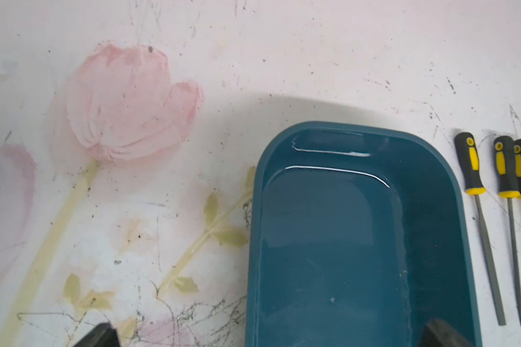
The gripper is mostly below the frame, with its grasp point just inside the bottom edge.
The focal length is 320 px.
I need to move sideways to line up with the storage box @ column 357, row 277, and the move is 7.7cm to the right.
Along the tool axis, the storage box @ column 357, row 277 sits beyond the tool tip by 14.4cm.
